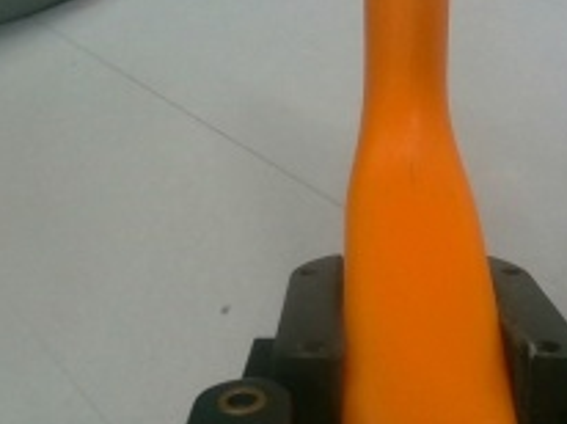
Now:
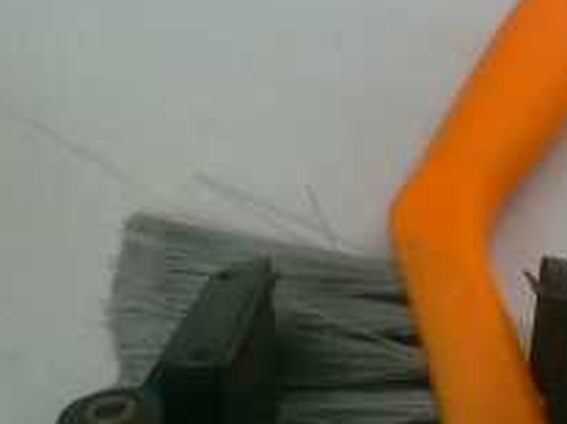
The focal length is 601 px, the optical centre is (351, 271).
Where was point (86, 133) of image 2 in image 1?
[345, 191]
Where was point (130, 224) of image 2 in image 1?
hidden
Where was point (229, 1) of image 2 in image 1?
[467, 90]
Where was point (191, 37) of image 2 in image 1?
hidden
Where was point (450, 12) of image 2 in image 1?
out of view
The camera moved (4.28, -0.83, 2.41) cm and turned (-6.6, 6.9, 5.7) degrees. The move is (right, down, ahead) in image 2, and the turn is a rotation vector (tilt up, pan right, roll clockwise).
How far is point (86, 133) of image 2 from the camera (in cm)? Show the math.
Same point in image 1: (345, 191)
Lens distortion: small
Corrected for the turn = (345, 191) rotated by (6.6, -6.9, -5.7) degrees = (260, 123)
Parallax in x = 260 - 86 = 174 px
Pixels from centre = 260 - 351 = -91 px
Depth = (focal length * move right - pixels from centre * move ahead) / parallax = (601 * 4.28 - (-91) * 2.41) / 174 = (2572.28 - (-219.31)) / 174 = 2791.59 / 174 = 16.0 cm
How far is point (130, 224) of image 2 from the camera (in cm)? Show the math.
Same point in image 1: hidden, so can't triangulate
Estimated depth ~ 14.5 cm
